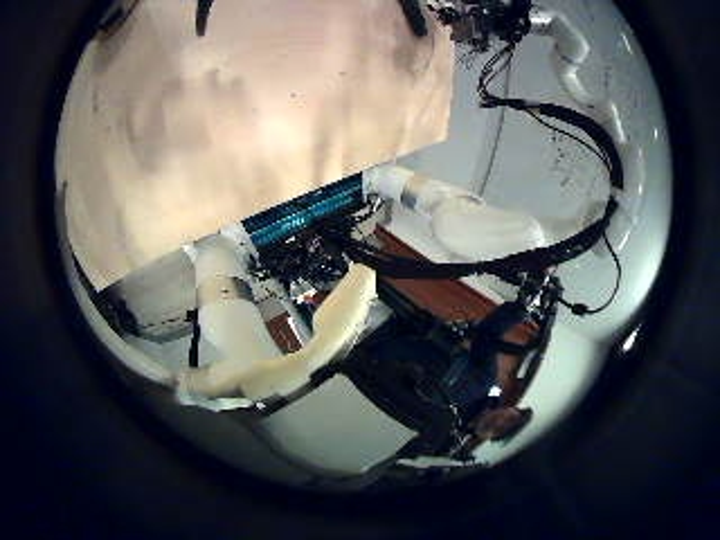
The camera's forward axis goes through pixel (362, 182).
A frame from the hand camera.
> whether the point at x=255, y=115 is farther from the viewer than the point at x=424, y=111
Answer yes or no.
no
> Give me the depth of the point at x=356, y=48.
About 0.271 m.
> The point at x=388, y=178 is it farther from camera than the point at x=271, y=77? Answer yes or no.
yes
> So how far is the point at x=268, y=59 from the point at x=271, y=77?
~0.028 m
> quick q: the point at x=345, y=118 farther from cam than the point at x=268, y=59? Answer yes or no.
yes
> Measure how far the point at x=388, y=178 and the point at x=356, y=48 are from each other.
Roughly 0.312 m in a straight line.
